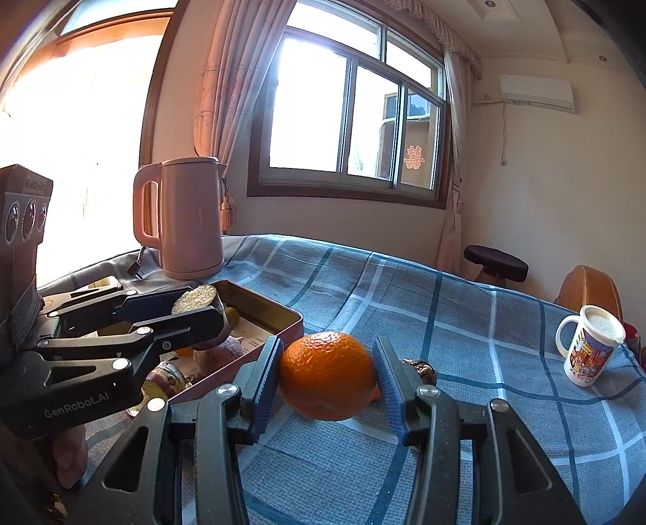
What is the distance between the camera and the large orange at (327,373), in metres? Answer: Close to 0.096m.
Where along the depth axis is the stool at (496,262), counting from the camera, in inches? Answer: Around 62.8in.
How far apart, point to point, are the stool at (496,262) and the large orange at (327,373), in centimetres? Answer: Approximately 200.9cm.
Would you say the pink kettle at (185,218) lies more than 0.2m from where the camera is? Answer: Yes.
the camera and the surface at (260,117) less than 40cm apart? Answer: No.
